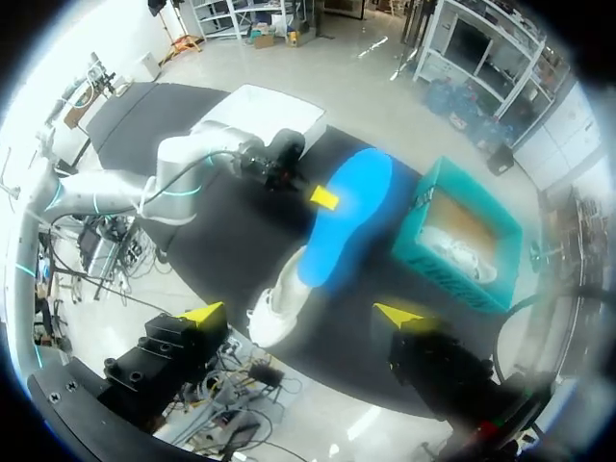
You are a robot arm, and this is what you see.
[INFO] the surface at x=442, y=223 distance from viewpoint: 52.8 cm
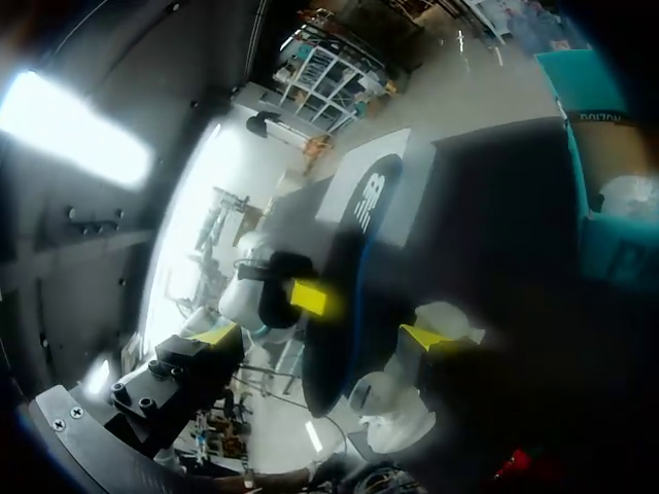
[INFO] the surface at x=476, y=214 distance from viewpoint: 32.6 cm
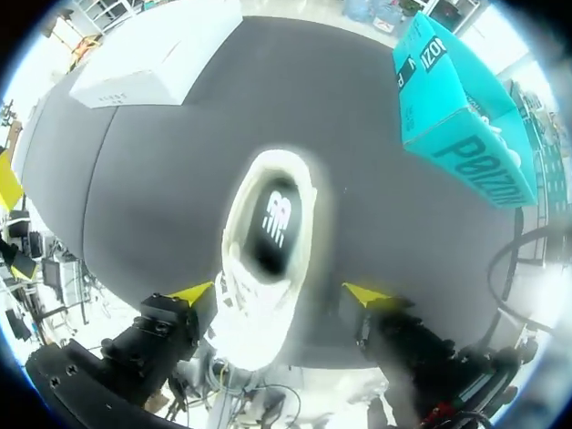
[INFO] the surface at x=122, y=260 distance from viewpoint: 24.9 cm
